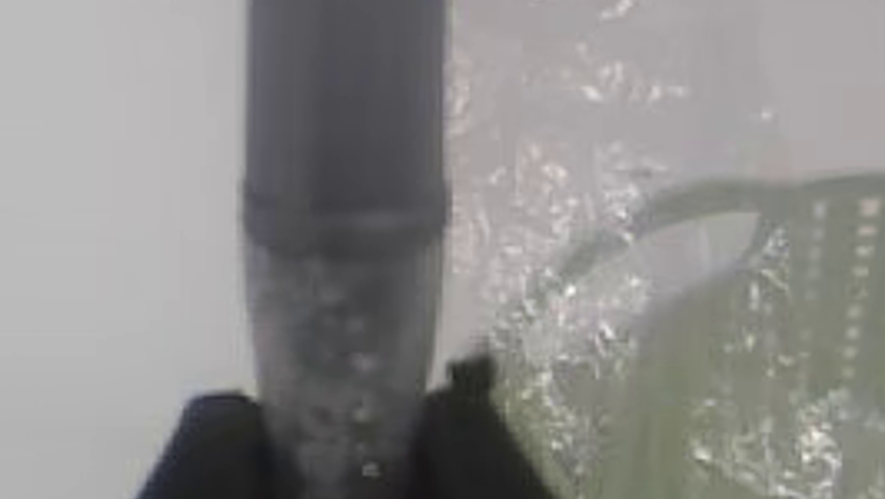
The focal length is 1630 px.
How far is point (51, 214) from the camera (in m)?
0.486
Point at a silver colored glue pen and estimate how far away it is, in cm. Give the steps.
Location: (344, 177)
Edge pixels: (251, 328), (434, 330)
Size in the image = sqrt((434 - 251)^2 + (330 - 328)^2) = 183 px
Actual size: about 1.2 cm
Depth = focal length * actual size / size in the image = 1630 * 1.2 / 183 = 10.7 cm
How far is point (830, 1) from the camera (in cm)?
61.4
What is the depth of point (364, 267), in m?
0.101
